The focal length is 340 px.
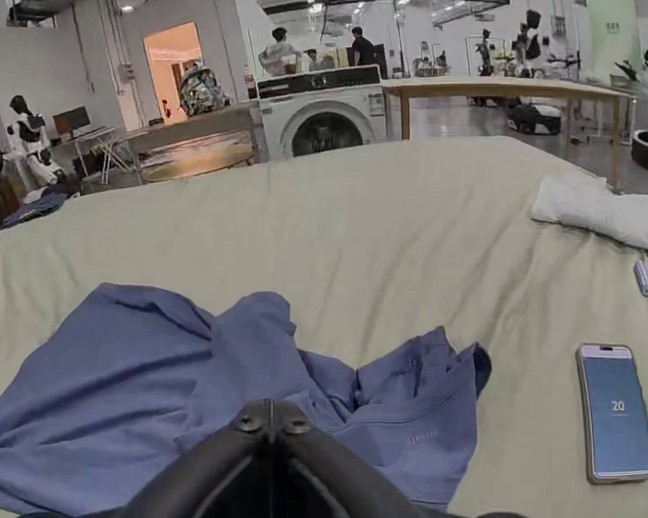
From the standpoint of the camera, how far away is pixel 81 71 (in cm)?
456.2

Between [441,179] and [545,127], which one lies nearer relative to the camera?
[441,179]

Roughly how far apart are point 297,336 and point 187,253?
311mm

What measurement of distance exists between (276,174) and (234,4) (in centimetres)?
620.5

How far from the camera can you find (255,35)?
6.087m

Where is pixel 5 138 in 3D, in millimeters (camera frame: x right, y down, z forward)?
(-4630, -1839, 3192)

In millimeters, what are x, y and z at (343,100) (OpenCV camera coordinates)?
(110, -743, 1475)

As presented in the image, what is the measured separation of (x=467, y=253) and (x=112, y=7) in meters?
7.448

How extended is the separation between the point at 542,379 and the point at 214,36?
6.891 meters

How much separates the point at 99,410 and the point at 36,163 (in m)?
4.176

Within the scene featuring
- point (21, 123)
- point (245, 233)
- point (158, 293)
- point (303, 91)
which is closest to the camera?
point (158, 293)

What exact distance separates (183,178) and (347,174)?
590 mm

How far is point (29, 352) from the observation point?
1.173 ft

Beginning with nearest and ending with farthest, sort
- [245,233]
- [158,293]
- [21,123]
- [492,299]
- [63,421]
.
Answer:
[63,421]
[492,299]
[158,293]
[245,233]
[21,123]

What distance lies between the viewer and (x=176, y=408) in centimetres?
29.4

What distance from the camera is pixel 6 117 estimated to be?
3.123m

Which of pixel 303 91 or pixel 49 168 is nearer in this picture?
pixel 303 91

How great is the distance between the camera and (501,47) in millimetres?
5092

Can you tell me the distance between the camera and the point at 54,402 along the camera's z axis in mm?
278

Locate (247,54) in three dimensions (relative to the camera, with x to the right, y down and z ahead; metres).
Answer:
(-1.330, -3.894, 5.488)

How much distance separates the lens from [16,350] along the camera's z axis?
1.176 feet

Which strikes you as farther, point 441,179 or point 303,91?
point 303,91

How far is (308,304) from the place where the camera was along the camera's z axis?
42.5 cm
